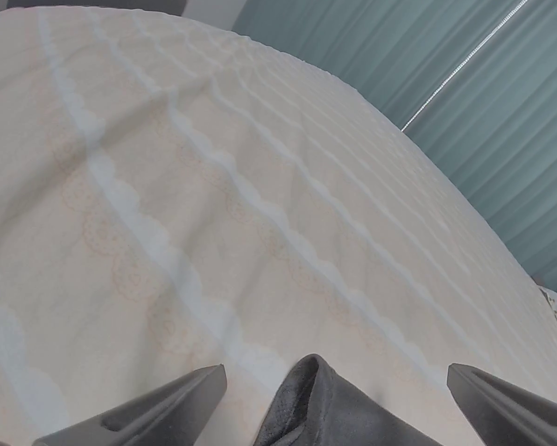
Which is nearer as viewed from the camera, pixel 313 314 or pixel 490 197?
pixel 313 314

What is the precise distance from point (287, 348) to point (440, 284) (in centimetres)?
20.7

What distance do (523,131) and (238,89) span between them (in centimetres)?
155.1

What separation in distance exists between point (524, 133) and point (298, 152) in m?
1.533

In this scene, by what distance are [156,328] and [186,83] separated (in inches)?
9.28

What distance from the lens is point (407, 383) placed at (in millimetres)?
117

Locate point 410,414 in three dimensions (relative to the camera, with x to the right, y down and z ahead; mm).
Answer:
(73, 113, 101)

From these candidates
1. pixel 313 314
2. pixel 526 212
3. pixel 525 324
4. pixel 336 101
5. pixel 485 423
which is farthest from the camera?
pixel 526 212

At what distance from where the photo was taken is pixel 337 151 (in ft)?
1.033

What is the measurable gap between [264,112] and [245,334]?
0.250 metres

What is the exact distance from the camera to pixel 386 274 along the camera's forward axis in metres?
0.182

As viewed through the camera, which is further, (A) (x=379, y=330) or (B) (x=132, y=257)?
(A) (x=379, y=330)

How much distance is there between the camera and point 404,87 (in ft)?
4.084

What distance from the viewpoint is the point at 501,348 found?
0.645 feet

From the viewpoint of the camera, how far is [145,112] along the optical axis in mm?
171

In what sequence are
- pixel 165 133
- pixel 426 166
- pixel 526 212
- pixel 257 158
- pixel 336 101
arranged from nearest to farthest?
pixel 165 133
pixel 257 158
pixel 336 101
pixel 426 166
pixel 526 212

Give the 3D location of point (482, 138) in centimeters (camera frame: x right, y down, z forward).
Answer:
(113.1, -53.3, 105.6)

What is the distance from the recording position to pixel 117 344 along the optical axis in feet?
0.257

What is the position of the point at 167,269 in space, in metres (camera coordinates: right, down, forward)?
(-0.051, 0.020, 0.108)

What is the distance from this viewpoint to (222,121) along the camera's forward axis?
0.218 meters

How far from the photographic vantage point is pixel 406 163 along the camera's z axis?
1.769 feet

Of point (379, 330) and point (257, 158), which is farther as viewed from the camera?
point (257, 158)

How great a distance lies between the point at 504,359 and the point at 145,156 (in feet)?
1.359
